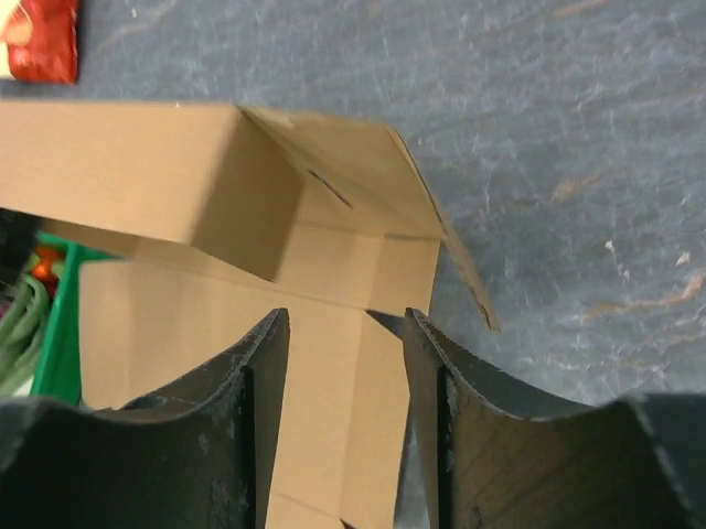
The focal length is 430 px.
How much further along its pointing direction must the tool tip go to reach the level of the paper box at (x=167, y=166)?
7.7 centimetres
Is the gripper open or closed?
The gripper is open, with a gap between its two fingers.
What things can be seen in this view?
Cardboard box, green container with produce, red packet, gripper fingers, grey surface
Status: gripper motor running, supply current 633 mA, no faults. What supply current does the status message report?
The status message reports a supply current of 633 mA.
In this wrist-cam shot, is the paper box at (x=167, y=166) right of the fingers?
no
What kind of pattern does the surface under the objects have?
It has a marble-like pattern with pale and brownish streaks.
